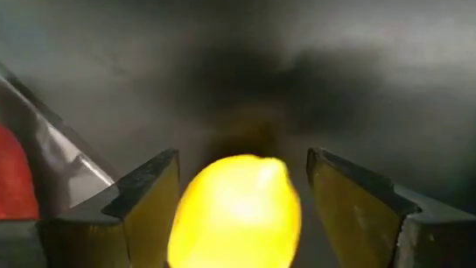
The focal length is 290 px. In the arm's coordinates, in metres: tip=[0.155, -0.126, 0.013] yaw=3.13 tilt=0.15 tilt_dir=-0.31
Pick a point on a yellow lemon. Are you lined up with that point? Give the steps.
Yellow lemon: pixel (236, 229)
Where the gripper would land: (251, 133)
Error right in the picture ≈ -0.003 m
Error up in the picture ≈ -0.017 m
Picture right, in the arm's axes = (cos(yaw), sin(yaw)) = (cos(3.13), sin(3.13)) = (-1.000, 0.012)
Picture up, in the arm's axes = (-sin(yaw), cos(yaw)) = (-0.012, -1.000)
Move = error right * picture right + error up * picture up = -0.003 * (-1.000, 0.012) + (-0.017) * (-0.012, -1.000) = (0.003, 0.017) m
Goal = tip + move = (0.155, -0.126) + (0.003, 0.017) = (0.158, -0.109) m
Length of the move = sqrt(0.003^2 + 0.017^2) = 0.017 m
Lined up (within 0.02 m)? 0.017 < 0.02, so yes
